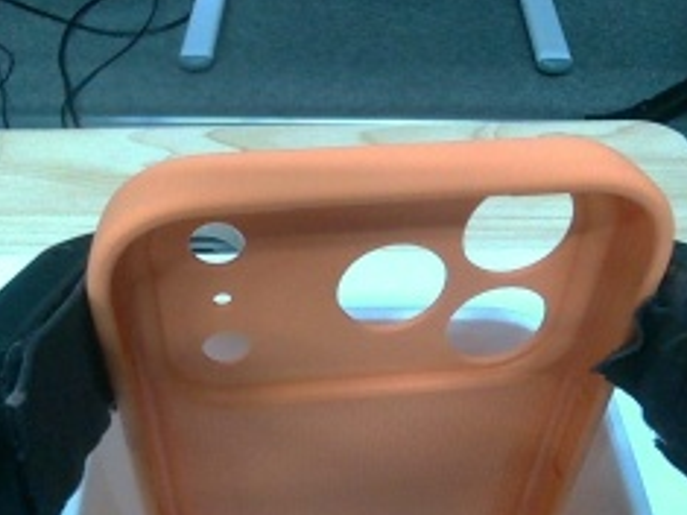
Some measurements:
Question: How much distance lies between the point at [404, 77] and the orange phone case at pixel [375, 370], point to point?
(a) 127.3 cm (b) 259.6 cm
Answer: a

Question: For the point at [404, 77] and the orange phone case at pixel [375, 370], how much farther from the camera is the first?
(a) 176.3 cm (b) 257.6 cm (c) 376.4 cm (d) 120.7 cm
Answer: d

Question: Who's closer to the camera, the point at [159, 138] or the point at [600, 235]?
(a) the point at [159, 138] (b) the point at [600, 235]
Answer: b

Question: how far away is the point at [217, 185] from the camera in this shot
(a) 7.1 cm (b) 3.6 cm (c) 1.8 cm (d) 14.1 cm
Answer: a

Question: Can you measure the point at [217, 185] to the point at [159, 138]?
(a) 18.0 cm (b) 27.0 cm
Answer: b

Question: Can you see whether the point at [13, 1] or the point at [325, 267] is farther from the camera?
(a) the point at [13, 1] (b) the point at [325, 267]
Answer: a

